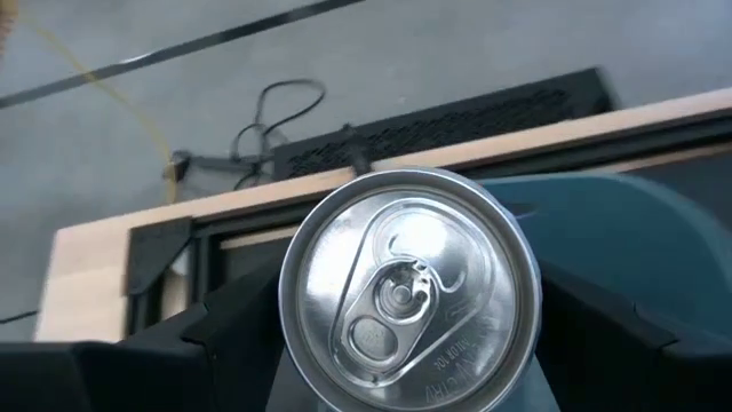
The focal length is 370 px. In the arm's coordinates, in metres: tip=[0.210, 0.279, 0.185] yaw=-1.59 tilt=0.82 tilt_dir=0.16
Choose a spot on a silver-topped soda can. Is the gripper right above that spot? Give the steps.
Silver-topped soda can: pixel (410, 286)
Where the gripper would land: (403, 273)
Error right in the image ≈ 0.004 m
Error up in the image ≈ -0.011 m
Image right, in the arm's axes = (cos(yaw), sin(yaw)) = (cos(-1.59), sin(-1.59)) = (-0.019, -1.000)
Image up, in the arm's axes = (-sin(yaw), cos(yaw)) = (1.000, -0.019)
Move = error right × image right + error up × image up = 0.004 × (-0.019, -1.000) + (-0.011) × (1.000, -0.019) = (-0.011, -0.004) m
Goal = tip + move = (0.210, 0.279) + (-0.011, -0.004) = (0.199, 0.275) m
Length of the move = √((-0.011)² + (-0.004)²) = 0.012 m
Lined up (within 0.02 m)? 0.012 < 0.02, so yes
